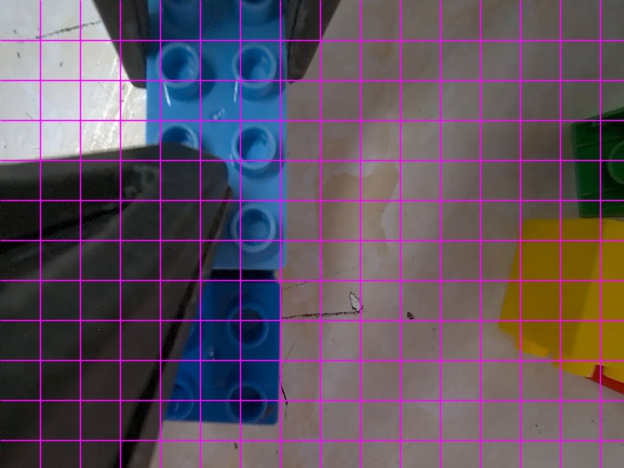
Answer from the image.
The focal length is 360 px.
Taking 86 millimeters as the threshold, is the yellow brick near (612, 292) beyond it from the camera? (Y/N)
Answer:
Y
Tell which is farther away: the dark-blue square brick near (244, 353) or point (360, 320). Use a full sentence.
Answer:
Seen from the camera, of the dark-blue square brick near (244, 353) and point (360, 320) the further one is point (360, 320).
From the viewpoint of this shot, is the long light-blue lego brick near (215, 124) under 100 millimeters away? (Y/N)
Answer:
Y
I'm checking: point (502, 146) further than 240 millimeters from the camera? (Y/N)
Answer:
N
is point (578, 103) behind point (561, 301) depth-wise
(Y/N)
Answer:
Y
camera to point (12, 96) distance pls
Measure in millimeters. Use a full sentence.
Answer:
Measured from the camera, point (12, 96) is 119 millimeters away.
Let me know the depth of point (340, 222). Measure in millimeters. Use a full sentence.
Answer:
The scene depth at point (340, 222) is 141 millimeters.
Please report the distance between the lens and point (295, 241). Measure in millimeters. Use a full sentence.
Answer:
The camera is separated from point (295, 241) by 138 millimeters.
